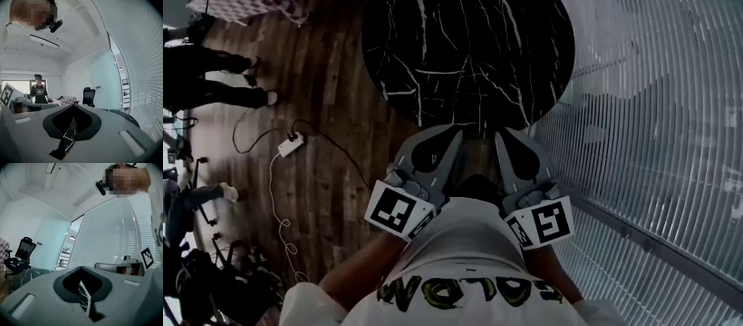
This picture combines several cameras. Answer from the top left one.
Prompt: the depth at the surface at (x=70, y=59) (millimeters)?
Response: about 2735 millimeters

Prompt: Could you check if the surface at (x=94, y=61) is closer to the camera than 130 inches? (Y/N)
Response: Y

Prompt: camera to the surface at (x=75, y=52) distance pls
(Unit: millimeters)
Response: about 2536 millimeters

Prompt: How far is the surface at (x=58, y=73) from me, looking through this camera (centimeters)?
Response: about 279.4 centimeters

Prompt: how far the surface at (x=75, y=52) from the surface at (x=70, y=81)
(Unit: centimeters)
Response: about 172.1 centimeters

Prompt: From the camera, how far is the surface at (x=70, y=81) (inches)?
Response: about 106.1 inches

